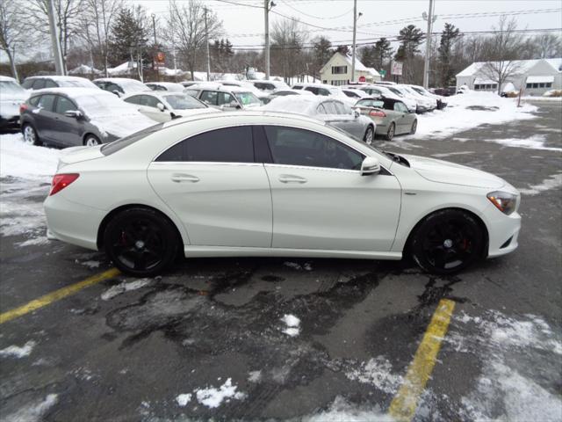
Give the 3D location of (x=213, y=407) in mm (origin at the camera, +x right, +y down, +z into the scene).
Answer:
(-389, 1136, 2359)

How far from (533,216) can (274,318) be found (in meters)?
4.77

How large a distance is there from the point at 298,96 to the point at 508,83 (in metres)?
76.2

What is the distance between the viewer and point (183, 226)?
3787 millimetres

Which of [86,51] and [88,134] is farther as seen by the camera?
[86,51]

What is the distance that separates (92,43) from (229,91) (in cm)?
3256

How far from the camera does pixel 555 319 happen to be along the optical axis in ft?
10.8

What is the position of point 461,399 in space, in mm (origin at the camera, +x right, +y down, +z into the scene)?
(1075, 1122, 2430)

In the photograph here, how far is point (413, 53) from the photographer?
78.9 metres

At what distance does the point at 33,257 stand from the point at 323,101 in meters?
8.51

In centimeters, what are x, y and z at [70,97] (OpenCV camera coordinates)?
(-493, -266, 955)

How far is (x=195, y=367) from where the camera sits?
268 centimetres

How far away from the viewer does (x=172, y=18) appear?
40219mm

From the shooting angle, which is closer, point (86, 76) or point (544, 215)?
point (544, 215)

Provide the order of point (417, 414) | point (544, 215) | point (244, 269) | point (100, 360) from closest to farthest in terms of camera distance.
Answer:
point (417, 414)
point (100, 360)
point (244, 269)
point (544, 215)

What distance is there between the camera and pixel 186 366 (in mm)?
2695

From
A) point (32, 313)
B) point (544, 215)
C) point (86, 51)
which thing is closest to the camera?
point (32, 313)

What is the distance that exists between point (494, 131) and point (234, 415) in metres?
19.4

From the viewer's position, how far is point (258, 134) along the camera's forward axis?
383 cm

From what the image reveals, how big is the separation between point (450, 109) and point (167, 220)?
3246cm

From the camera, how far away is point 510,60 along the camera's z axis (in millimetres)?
52438

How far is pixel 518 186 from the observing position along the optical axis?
788 cm
